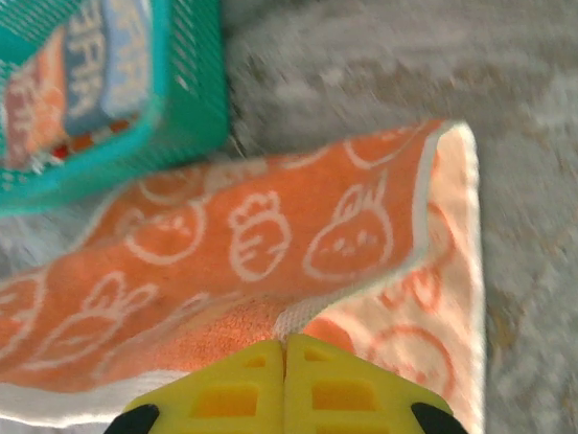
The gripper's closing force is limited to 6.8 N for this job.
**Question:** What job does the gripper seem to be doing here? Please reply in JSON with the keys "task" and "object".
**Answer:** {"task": "grasping and folding or moving a cloth", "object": "orange patterned towel"}

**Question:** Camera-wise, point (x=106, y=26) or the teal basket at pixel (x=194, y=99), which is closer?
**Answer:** teal basket at pixel (x=194, y=99)

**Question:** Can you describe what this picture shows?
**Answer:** A yellow gripper is at an orange towel with white cartoon drawings, lying on a mottled grey surface beside a teal plastic basket with colourful cloth-like items inside.

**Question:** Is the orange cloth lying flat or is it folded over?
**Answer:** It is loosely folded over, with its paler side showing on the right.

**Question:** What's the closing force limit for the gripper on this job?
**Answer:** 6.8 N

